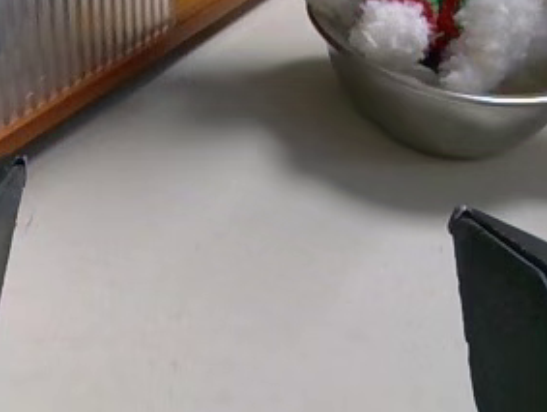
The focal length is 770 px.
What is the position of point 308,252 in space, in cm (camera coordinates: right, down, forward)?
(1.2, 1.7, 28.4)

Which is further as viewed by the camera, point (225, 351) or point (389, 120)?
point (389, 120)

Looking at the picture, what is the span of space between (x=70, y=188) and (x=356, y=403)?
0.463 feet

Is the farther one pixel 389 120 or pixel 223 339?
pixel 389 120

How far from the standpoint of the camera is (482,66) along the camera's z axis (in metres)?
0.33

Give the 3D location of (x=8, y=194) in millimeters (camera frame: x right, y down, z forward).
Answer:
(-34, -1, 95)

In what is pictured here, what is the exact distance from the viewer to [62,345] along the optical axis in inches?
9.25

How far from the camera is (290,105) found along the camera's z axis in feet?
1.22

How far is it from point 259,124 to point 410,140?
68 millimetres

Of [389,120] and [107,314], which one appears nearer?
[107,314]

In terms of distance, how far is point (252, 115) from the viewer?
36.0 centimetres

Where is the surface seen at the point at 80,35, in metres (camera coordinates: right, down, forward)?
(-0.083, -0.073, 0.316)

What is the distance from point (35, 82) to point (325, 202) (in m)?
0.13

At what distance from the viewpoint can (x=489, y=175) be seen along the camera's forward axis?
337 mm

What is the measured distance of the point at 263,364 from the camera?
238mm

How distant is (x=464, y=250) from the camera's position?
111 mm

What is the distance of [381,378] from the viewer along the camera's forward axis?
0.24m

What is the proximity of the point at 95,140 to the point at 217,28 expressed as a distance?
5.42 inches

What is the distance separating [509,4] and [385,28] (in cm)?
5.9

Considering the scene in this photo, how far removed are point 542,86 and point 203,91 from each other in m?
0.15

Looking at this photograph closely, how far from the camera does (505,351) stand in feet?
0.32
